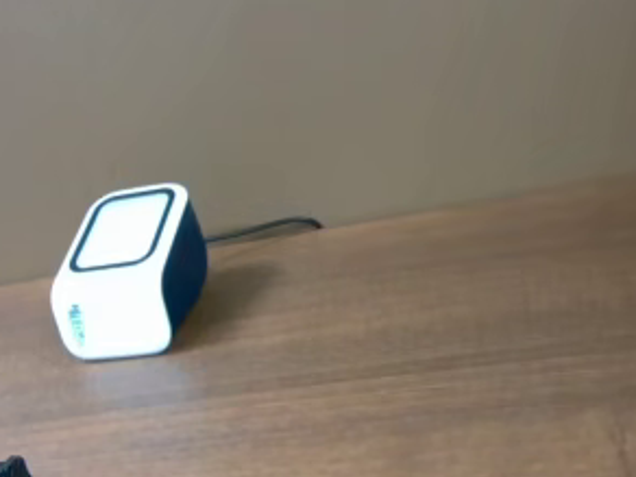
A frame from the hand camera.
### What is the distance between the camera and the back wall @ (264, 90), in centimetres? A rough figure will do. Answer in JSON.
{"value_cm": 60}

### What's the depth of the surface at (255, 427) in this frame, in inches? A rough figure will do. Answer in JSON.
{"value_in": 16}

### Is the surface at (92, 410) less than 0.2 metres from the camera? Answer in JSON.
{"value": false}

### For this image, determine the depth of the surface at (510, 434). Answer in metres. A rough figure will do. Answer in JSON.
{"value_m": 0.35}

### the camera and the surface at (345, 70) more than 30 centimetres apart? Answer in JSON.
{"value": true}

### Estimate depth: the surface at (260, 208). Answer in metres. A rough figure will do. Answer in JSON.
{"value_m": 0.65}

